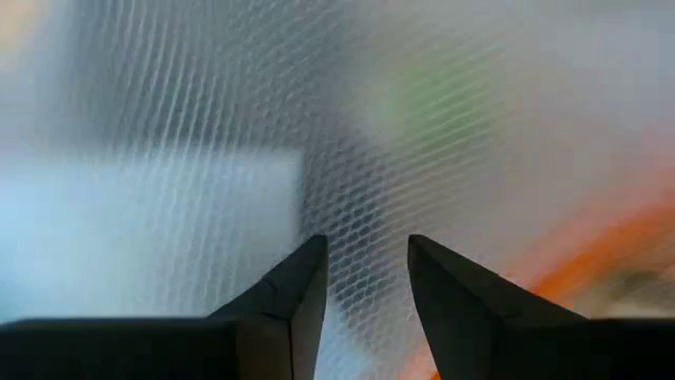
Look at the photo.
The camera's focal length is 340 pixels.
**Question:** Give me the range from the camera to the surface at (404, 293). In centimeters, please.
**Answer:** ~14.0 centimeters

**Question:** Which one's further back, the surface at (205, 362) or the surface at (474, 337)?
**Answer:** The surface at (474, 337)

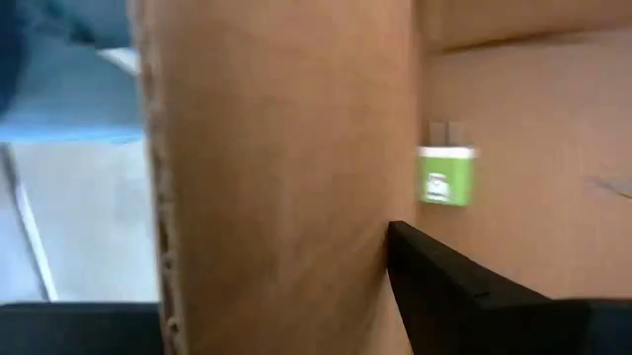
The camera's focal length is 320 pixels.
**Question:** Give me the range from the camera to the surface at (439, 274). In centimeters, please.
**Answer:** ~6.9 centimeters

**Question:** Which one's further back, the surface at (556, 183) or the surface at (393, 251)?
**Answer:** The surface at (556, 183)

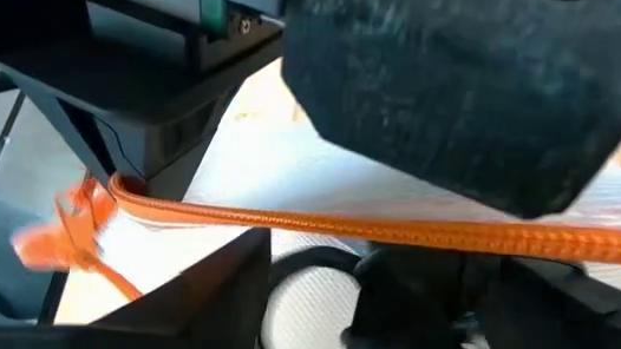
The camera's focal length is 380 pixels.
**Question:** Give me the range from the camera to the surface at (540, 297). In centimeters, please.
**Answer:** ~6.8 centimeters

**Question:** Which one's further back, the surface at (125, 178) or the surface at (198, 322)?
**Answer:** The surface at (125, 178)

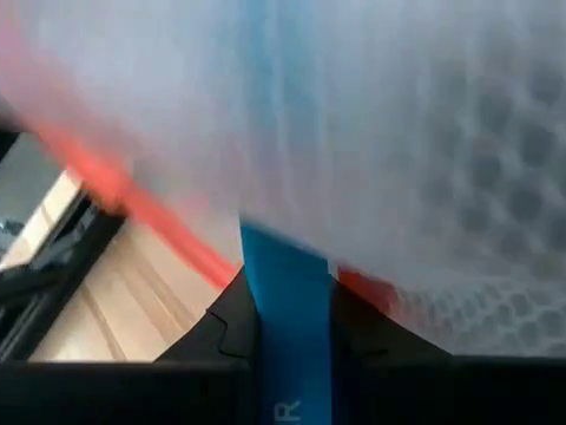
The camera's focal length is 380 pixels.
**Question:** Give me the range from the camera to the surface at (129, 374). In centimeters, please.
**Answer:** ~3.4 centimeters

